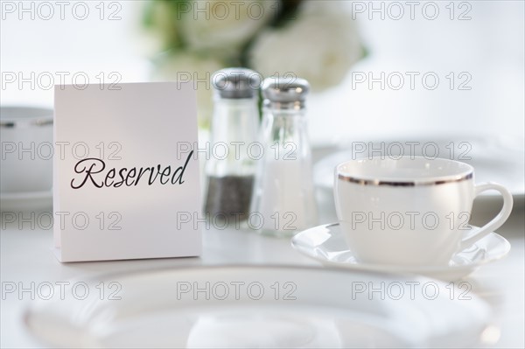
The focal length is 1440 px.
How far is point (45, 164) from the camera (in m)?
1.150
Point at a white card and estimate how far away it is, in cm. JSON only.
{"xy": [125, 171], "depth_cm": 101.2}
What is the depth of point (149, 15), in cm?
123.9
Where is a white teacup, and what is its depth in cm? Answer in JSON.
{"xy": [409, 209], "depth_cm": 94.2}
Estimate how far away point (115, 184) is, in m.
1.011
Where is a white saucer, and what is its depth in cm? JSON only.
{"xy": [340, 254], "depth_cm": 99.0}
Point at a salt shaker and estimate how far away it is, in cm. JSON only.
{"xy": [283, 162], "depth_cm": 107.6}
